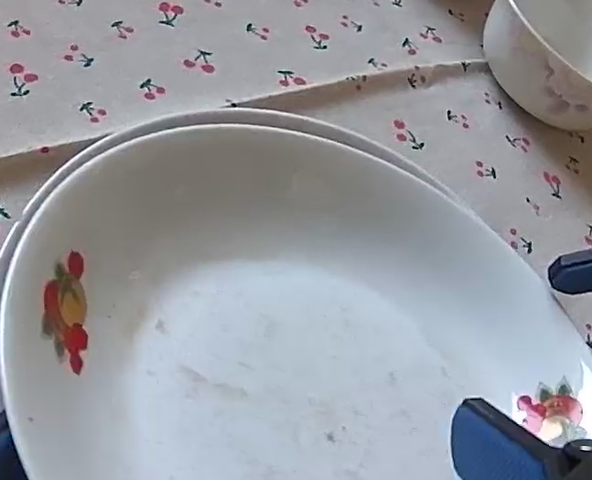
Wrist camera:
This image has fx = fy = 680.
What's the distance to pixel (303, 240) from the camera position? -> 21.0 cm
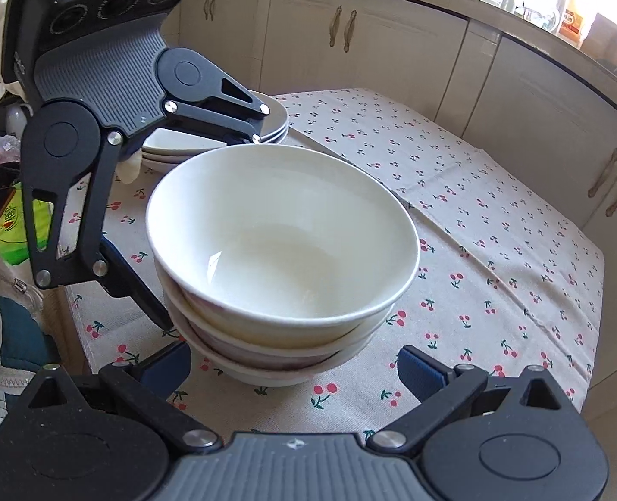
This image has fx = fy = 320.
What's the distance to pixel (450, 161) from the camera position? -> 41.7 cm
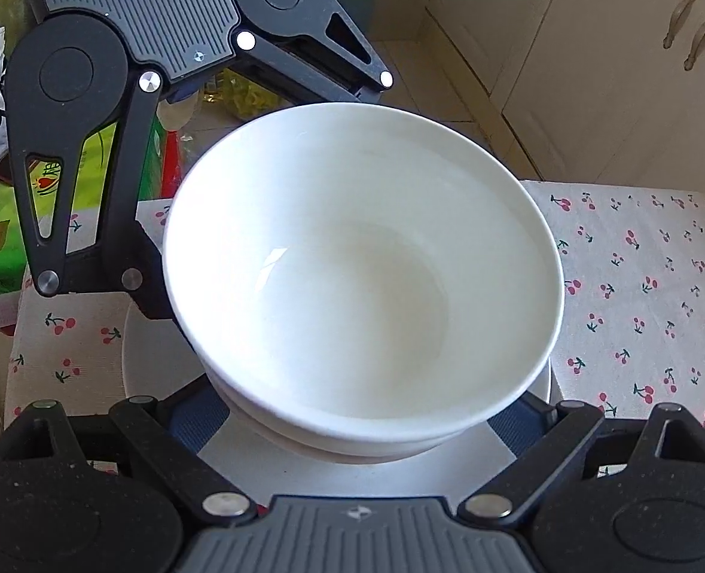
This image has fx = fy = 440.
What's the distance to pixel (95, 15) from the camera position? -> 10.4 cm
